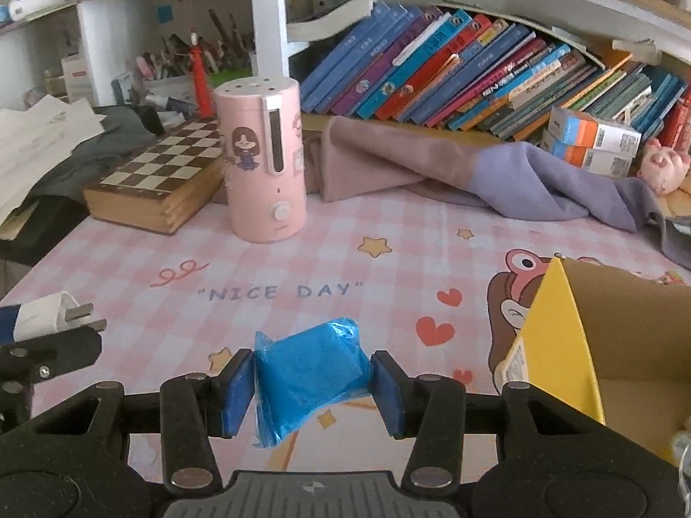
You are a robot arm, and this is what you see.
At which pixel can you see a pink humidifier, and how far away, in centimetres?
(265, 162), 38.1 centimeters
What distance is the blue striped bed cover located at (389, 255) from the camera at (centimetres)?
I can't spot any blue striped bed cover.
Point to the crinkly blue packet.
(308, 380)
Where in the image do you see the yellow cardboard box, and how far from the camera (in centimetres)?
(559, 336), 20.2 centimeters
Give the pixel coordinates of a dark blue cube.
I'd need a view that shows the dark blue cube, and this one doesn't.
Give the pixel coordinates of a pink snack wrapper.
I don't see any pink snack wrapper in this image.
